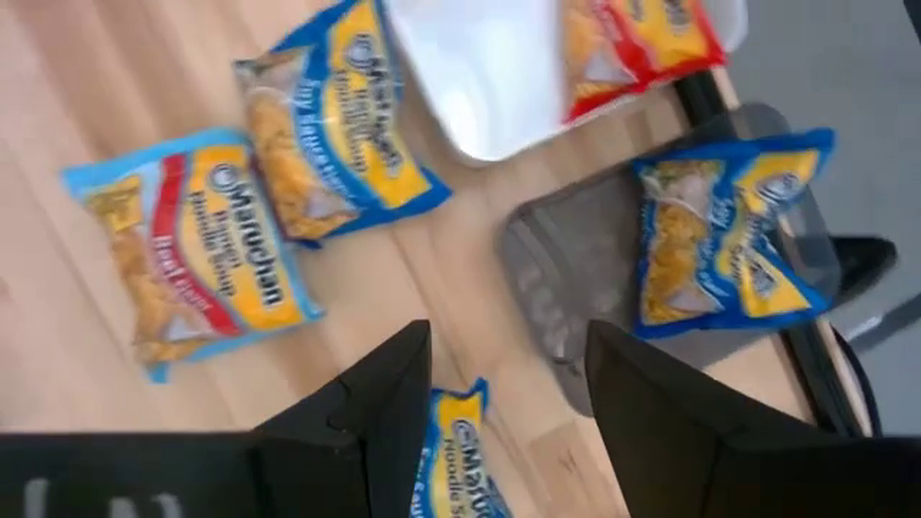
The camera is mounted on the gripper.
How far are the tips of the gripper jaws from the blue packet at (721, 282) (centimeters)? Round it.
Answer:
24 cm
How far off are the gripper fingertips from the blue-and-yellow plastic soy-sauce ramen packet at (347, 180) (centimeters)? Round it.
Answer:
20 cm
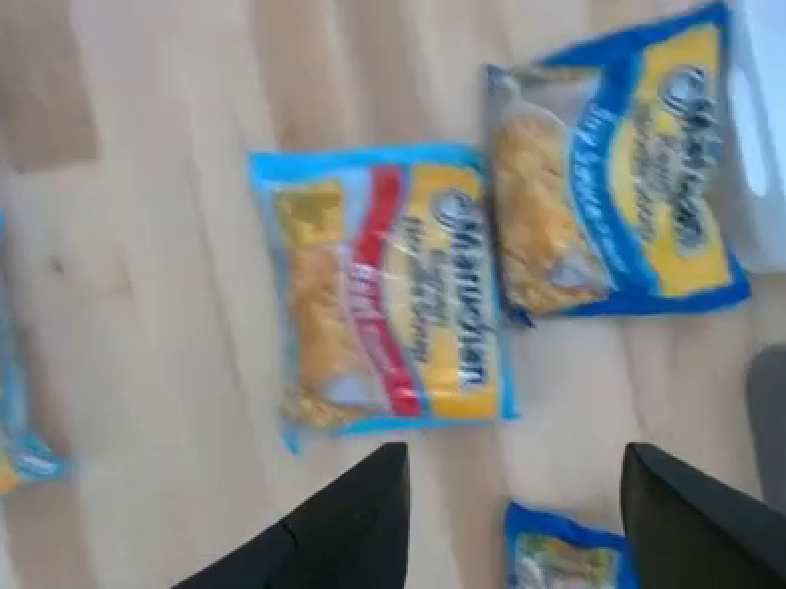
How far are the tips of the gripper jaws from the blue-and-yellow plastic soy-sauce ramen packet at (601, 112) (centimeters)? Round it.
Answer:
24 cm
